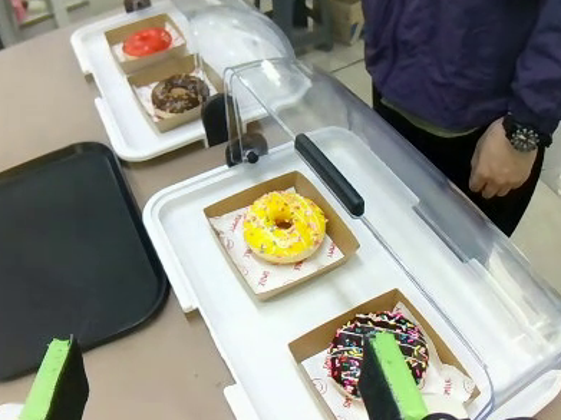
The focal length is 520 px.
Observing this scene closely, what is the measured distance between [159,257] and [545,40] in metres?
0.50

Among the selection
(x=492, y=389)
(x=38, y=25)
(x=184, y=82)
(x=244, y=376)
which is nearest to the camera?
(x=492, y=389)

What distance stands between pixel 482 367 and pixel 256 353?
0.734 feet

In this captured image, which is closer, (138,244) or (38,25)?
(138,244)

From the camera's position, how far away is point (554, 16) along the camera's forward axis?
0.49 meters

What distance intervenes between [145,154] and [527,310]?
20.39 inches

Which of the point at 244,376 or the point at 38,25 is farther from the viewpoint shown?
the point at 38,25

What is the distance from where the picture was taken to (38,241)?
0.63 meters

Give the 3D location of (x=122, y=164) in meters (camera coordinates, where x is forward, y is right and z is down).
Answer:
(0.719, -0.226, -0.065)

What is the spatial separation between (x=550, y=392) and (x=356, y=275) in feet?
0.80

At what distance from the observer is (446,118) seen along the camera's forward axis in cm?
70.9

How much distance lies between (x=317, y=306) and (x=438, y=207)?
0.589 ft

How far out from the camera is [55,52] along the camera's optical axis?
38.00 inches

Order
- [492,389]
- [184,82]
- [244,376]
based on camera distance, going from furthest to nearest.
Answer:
[184,82] → [244,376] → [492,389]

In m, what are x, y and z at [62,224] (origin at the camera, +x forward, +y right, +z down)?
(0.646, -0.287, 0.021)

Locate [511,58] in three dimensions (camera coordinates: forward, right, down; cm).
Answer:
(61.0, 30.2, -19.3)

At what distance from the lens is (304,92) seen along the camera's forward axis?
602 millimetres

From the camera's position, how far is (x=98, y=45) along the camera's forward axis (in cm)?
95.3

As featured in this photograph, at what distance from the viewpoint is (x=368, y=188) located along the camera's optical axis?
0.65 meters

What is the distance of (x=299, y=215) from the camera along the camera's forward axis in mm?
584

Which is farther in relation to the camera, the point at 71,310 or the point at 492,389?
the point at 71,310

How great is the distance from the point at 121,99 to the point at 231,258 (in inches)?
15.57

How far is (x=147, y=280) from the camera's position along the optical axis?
1.909 ft
